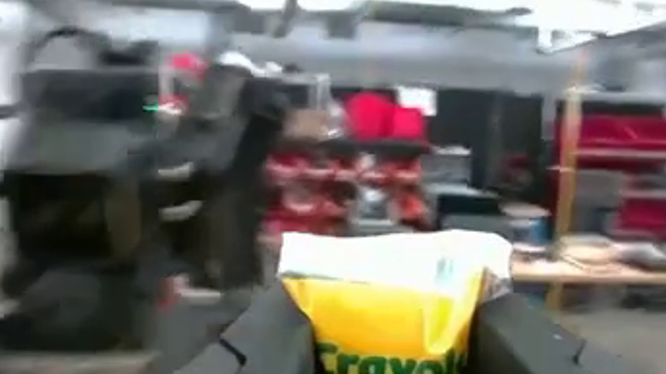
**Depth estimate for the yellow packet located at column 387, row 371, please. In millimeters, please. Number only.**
84

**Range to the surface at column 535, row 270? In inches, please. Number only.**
92.9

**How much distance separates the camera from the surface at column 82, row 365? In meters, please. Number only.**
0.224

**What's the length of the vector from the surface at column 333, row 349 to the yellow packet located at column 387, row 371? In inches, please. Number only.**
0.3

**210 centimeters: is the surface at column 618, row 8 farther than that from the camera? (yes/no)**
yes

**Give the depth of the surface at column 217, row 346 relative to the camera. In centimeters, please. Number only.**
7.3

